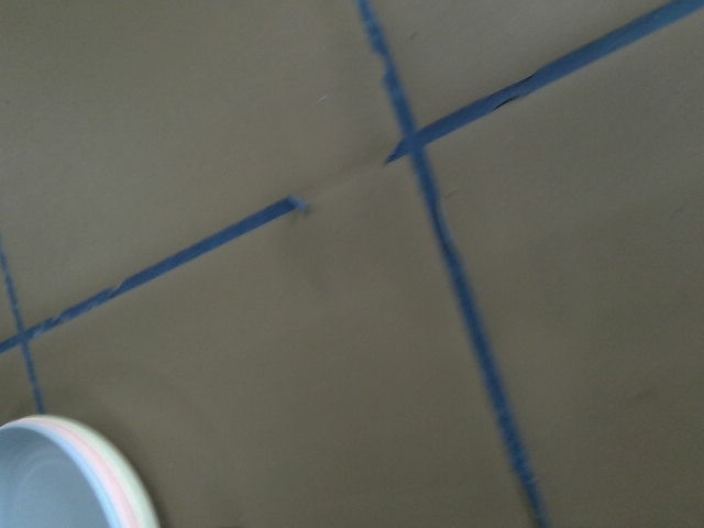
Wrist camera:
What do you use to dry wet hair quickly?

A hair dryer

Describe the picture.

A blurry view of a brown surface marked with crossing blue tape lines, with part of a round white and pink object at the bottom left.

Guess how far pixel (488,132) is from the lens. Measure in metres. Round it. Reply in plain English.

The depth is 0.28 m.

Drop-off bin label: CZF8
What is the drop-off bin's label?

The drop-off bin's label is CZF8.

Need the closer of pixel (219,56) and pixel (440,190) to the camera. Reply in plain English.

Pixel (440,190) is closer to the camera.

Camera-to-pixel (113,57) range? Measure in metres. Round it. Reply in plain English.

Roughly 0.40 m.

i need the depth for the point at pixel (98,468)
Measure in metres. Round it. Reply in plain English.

About 0.36 m from the camera.

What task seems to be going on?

The task isn't clear, as nothing is seen being held or moved.

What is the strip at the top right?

Tape

